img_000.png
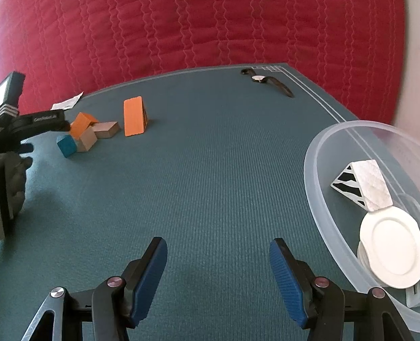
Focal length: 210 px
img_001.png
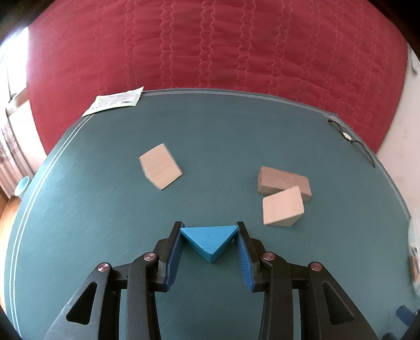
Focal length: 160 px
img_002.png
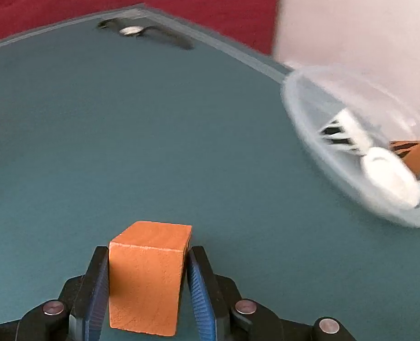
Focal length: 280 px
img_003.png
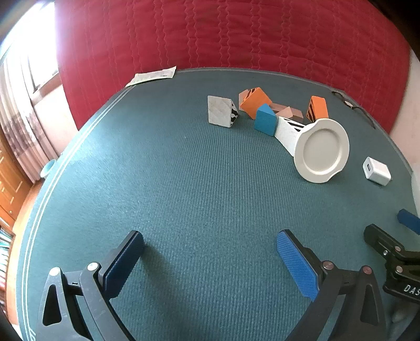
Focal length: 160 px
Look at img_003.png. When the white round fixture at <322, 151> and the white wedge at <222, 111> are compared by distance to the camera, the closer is the white round fixture.
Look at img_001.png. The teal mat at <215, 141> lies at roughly 21.7 cm from the camera.
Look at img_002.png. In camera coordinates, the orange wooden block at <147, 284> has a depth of 10.6 cm.
